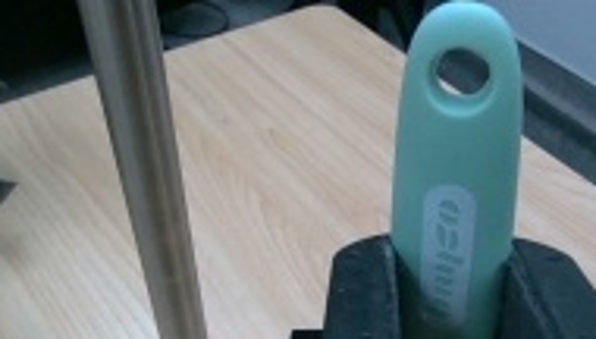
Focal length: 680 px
Which is further into the scene, the spot at (111,215) or the spot at (421,249)? Answer: The spot at (111,215), by depth.
Could you tell me how far apart the spot at (290,208) and the spot at (525,177) really are? Answer: It comes to 20.1 cm.
What depth does the camera see the spot at (525,177) at? Answer: Approximately 56.1 cm.
How far apart, point to point, are the spot at (516,262) and the spot at (111,215)? Answer: That's roughly 46.8 cm.
How far into the scene is the spot at (290,208), counting from the camera? Answer: Its depth is about 53.5 cm.
